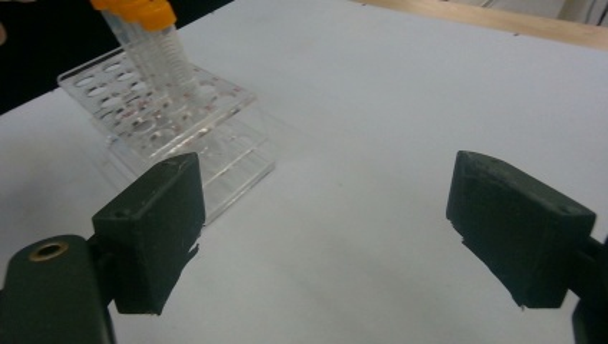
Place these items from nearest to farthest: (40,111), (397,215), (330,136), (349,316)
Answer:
(349,316)
(397,215)
(330,136)
(40,111)

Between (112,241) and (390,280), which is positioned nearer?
(112,241)

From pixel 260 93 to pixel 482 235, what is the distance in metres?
0.278

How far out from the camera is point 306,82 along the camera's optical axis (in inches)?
12.97

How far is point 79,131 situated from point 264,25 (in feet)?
0.873

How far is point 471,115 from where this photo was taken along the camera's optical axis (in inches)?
10.54

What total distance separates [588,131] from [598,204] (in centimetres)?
7.4

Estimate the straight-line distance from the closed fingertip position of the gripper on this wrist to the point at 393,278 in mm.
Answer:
102

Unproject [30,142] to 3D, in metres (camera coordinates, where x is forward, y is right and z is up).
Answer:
(0.314, -0.277, 0.030)

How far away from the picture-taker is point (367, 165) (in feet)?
0.803

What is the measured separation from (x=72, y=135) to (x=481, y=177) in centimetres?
36.8

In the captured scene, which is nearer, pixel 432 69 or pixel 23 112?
pixel 432 69

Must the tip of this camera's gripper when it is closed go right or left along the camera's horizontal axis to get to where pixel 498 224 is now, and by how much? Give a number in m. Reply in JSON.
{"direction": "right", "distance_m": 0.040}

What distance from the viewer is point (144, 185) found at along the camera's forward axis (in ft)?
0.253

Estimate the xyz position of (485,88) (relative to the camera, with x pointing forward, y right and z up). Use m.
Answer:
(0.290, 0.170, 0.078)

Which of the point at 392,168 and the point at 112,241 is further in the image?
the point at 392,168

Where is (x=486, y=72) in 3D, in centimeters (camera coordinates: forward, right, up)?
(30.5, 18.0, 9.8)

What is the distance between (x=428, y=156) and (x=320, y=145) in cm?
8.6

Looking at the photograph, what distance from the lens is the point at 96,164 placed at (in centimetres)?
28.2

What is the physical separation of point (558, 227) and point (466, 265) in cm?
13.7

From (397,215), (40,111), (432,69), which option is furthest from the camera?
(40,111)

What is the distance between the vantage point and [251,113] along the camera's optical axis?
305 mm

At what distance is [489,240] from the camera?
3.21 inches

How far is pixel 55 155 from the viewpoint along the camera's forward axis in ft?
0.972

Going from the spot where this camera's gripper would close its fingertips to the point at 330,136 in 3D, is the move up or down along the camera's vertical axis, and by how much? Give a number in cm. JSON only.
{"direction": "up", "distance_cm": 3.7}

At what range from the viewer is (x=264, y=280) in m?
0.193

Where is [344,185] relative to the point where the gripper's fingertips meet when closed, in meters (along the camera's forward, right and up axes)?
(0.122, 0.022, -0.004)
